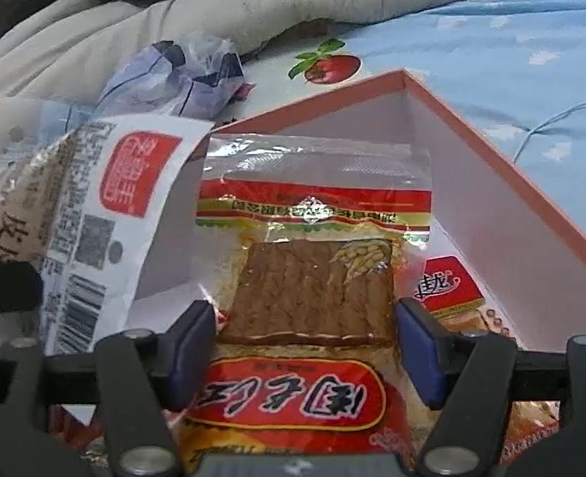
(1) Quick one: depth of the point at column 312, row 265? Tell me briefly.
Solution: 0.156 m or so.
(2) Distance to the point at column 448, row 191 exceeds distance to the point at column 239, row 173 by how much? Tell me briefly.
Solution: Close to 0.160 m.
(3) How much distance lies between the point at column 312, row 265 and the point at column 445, row 288, point to point? Tell me briefly.
Solution: I'd say 0.202 m.
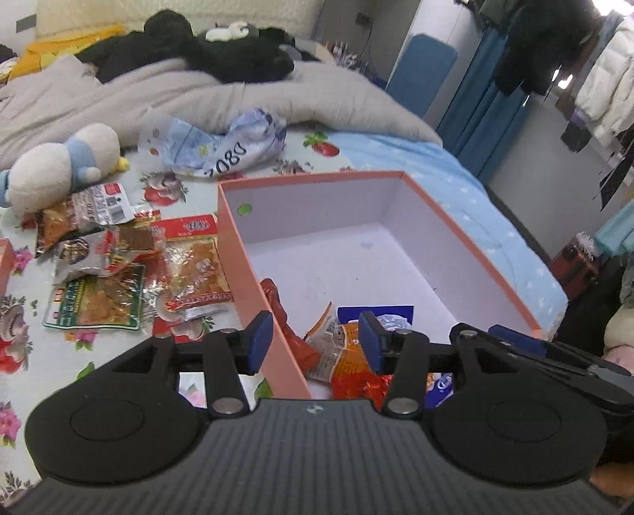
(4) Quick one: depth of the point at column 315, row 119? Tell me briefly.
Solution: 0.724 m or so.
(5) Distance to the point at column 516, row 224 exceeds distance to the point at column 131, row 283 by how much? Tell me briefly.
Solution: Close to 1.683 m.
(6) How much distance lies between the point at column 131, row 283 and the point at column 317, row 60, point to point? Tell me briefly.
Solution: I'd say 1.396 m.
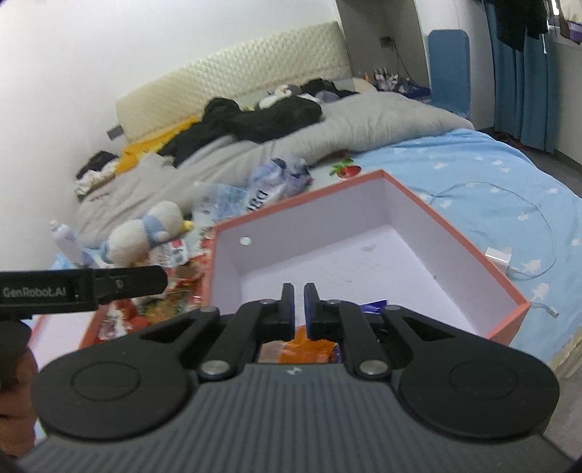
(7) Quick one: depth of the point at column 296, row 147? Tell me briefly.
Solution: 0.776 m or so.
(8) Distance to the point at column 385, row 50 exceeds distance to the point at column 311, row 254 by how much? Tell me briefly.
Solution: Close to 1.253 m.
(9) How much distance lies between the point at column 311, row 254 and the point at column 382, row 158, point to point? Tell me briefly.
Solution: I'd say 0.406 m.
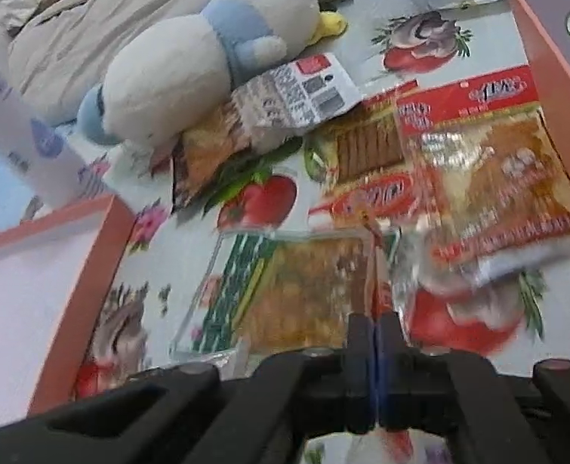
(10) Quick one: depth of the point at column 470, row 391? Tell me briefly.
Solution: 0.081 m or so.
(11) Distance to the point at column 322, row 367 exceeds distance to the point at column 232, row 437 by how much? Tell me briefly.
Solution: Close to 0.030 m.
(12) How much distance lies between the point at column 67, row 82 and the point at column 232, row 437, point to point? Tell me briefly.
Solution: I'd say 0.794 m.
